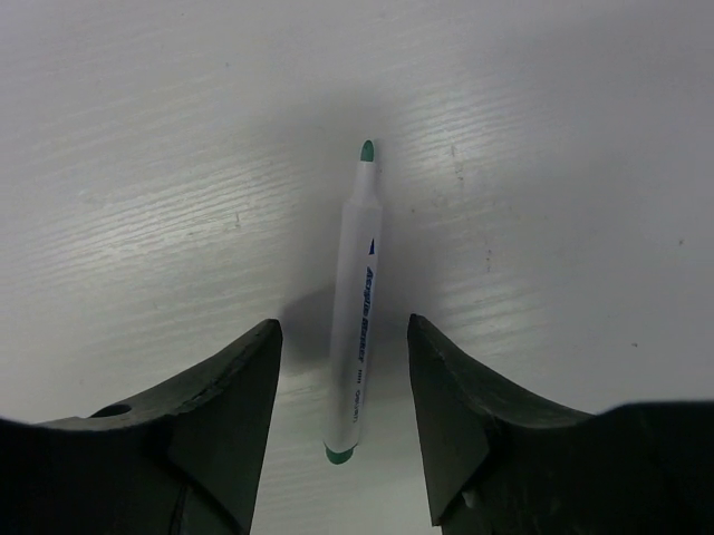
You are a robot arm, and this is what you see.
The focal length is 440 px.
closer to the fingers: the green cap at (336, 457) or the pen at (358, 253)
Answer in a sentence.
I'd say the pen.
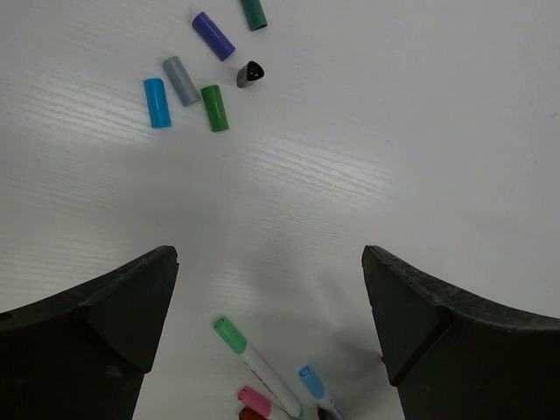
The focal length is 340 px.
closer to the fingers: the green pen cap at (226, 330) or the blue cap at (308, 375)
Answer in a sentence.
I'd say the green pen cap.
